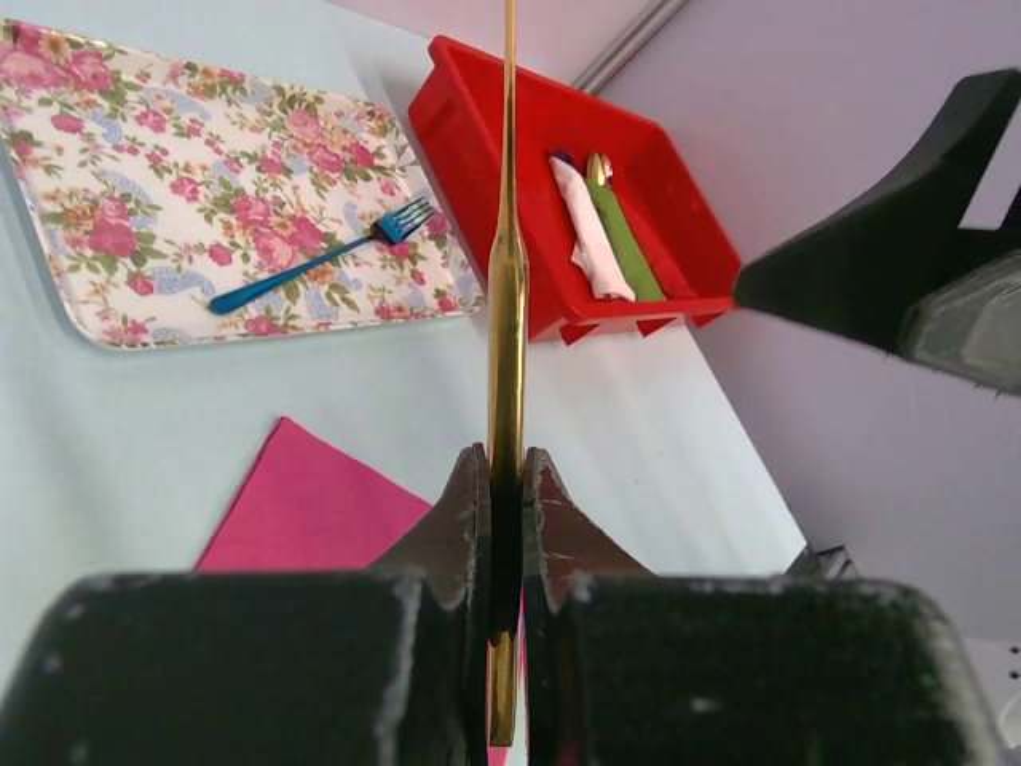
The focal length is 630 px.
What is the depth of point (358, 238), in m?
0.469
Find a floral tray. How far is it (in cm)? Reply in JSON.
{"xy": [179, 182], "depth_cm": 38.6}
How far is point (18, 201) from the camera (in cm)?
31.8
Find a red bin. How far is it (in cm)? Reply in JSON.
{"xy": [455, 112], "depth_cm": 53.9}
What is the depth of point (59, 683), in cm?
3.1
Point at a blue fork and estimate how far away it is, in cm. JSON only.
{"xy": [399, 224], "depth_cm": 50.0}
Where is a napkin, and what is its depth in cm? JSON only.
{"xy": [594, 254], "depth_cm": 67.6}
